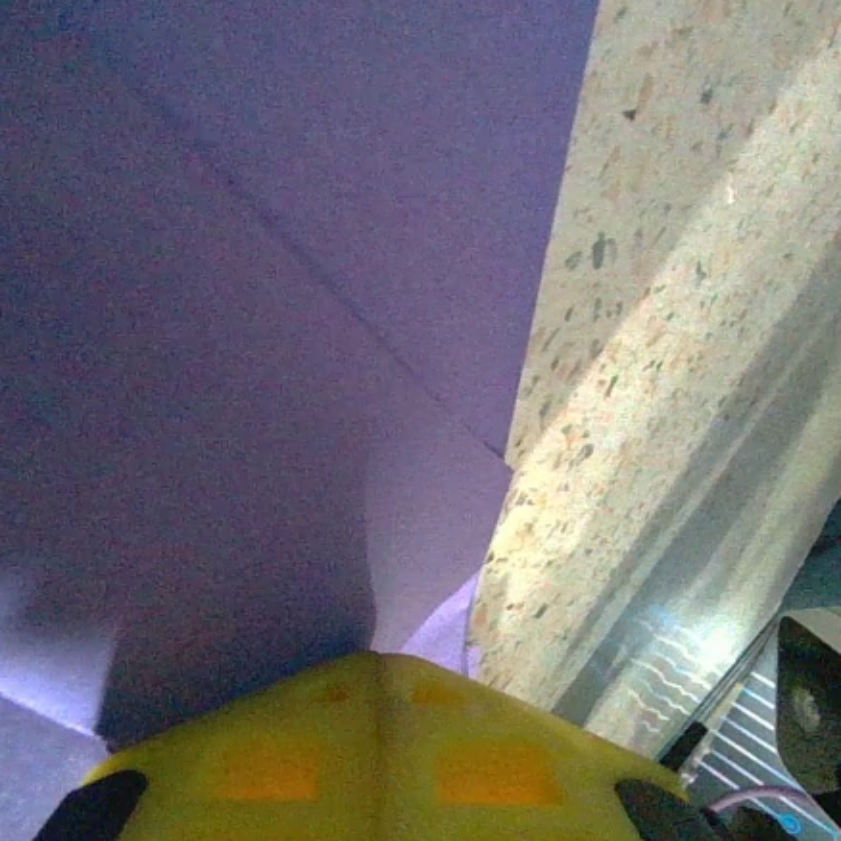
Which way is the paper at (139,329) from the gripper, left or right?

Looks like left.

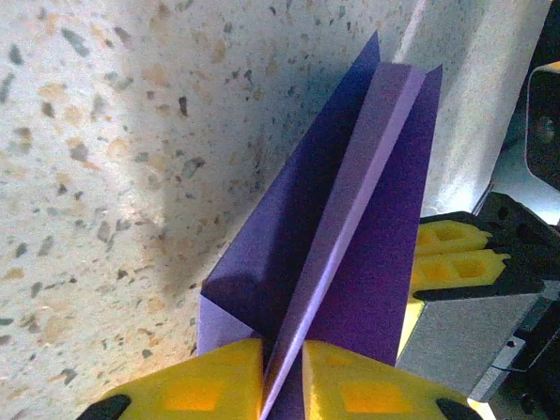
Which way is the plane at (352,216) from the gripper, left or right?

Looks like right.

